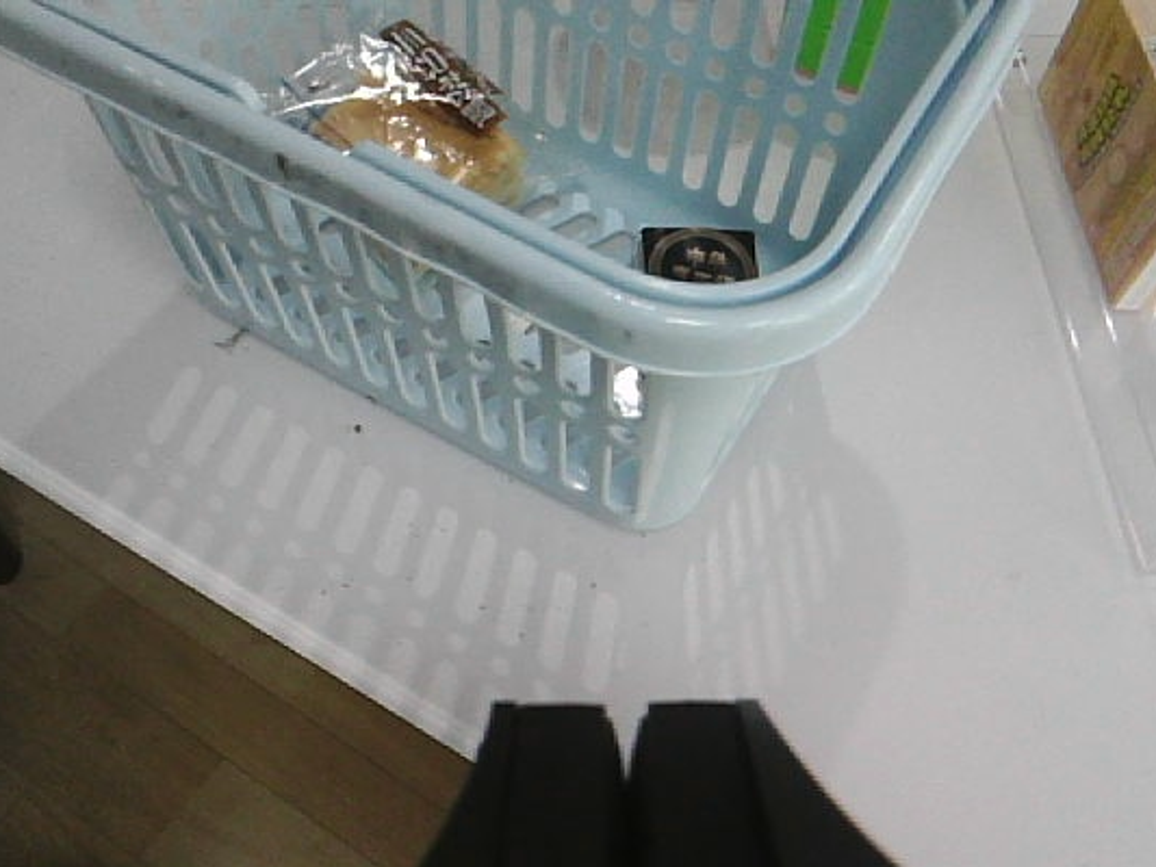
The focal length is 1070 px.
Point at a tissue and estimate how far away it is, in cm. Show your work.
Pixel: (697, 259)
Edge pixels: (640, 255), (755, 255)
Apparent size = 755 - 640 = 115 px
Actual size ≈ 5.3 cm
Distance from the camera = focal length · actual size / apparent size = 1070 · 5.3 / 115 = 49.3 cm
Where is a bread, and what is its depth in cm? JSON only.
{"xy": [408, 109], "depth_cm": 48.2}
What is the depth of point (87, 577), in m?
1.199
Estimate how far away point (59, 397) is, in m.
0.465
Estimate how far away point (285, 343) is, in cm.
46.5
